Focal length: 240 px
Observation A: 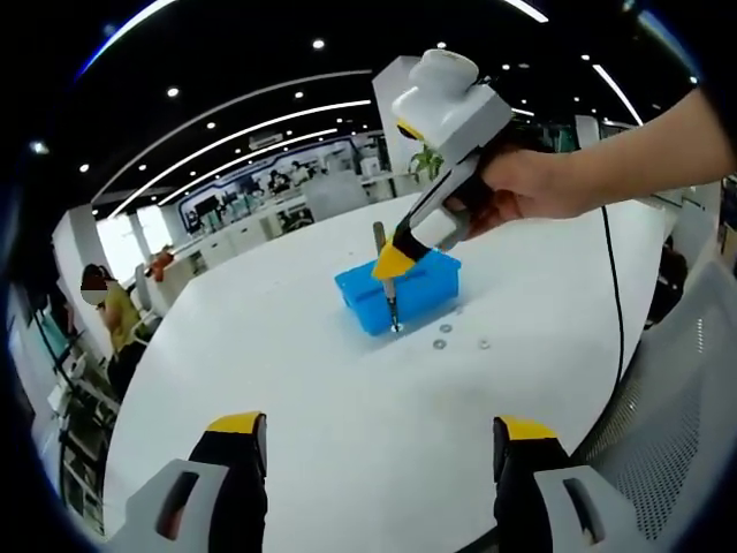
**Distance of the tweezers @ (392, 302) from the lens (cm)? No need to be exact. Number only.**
25

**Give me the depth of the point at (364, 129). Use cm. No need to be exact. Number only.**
448

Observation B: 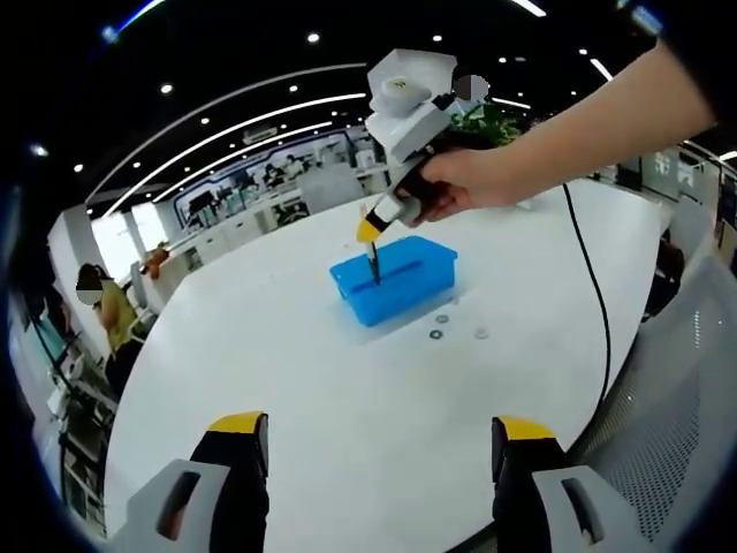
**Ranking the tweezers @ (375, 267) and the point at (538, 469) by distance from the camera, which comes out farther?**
tweezers @ (375, 267)

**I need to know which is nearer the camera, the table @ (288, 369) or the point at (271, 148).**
table @ (288, 369)

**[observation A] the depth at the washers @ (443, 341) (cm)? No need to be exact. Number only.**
29

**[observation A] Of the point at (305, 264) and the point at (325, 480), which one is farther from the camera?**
point at (305, 264)

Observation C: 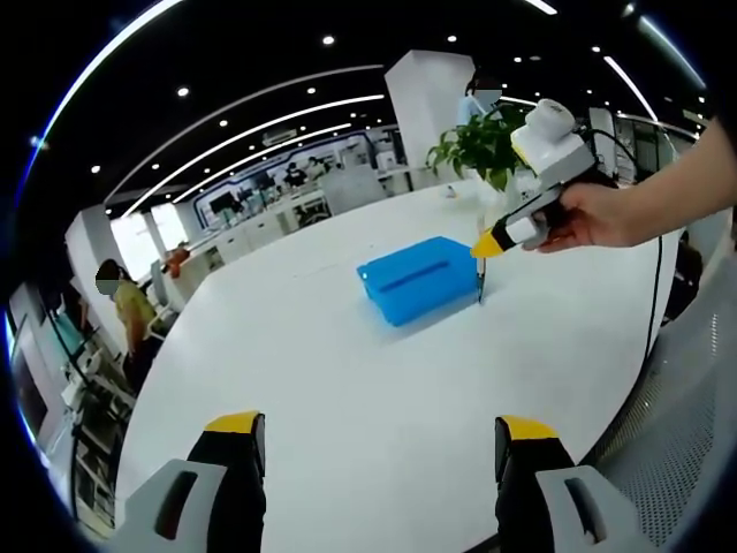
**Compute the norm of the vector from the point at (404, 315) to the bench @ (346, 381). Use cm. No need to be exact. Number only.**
12

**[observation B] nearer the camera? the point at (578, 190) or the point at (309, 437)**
point at (309, 437)

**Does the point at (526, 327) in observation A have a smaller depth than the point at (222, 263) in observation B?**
yes

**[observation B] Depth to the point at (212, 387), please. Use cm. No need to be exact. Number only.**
28

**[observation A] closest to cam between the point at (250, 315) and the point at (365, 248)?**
point at (250, 315)

